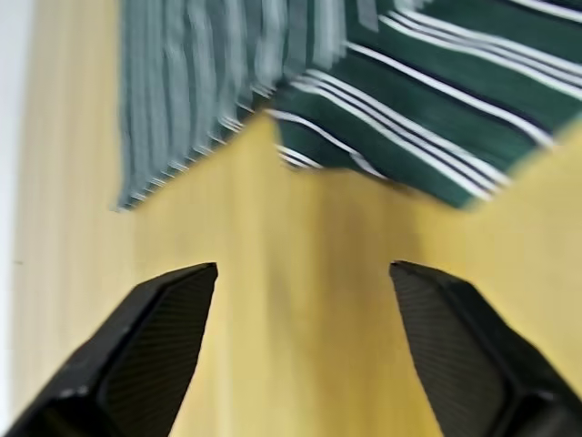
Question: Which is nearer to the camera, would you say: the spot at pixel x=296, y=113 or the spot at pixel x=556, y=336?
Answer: It looks like the spot at pixel x=556, y=336 is nearer.

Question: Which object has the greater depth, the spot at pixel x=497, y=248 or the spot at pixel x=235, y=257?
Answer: That's the spot at pixel x=235, y=257.

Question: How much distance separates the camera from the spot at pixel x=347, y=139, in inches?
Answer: Maybe 6.0 inches.

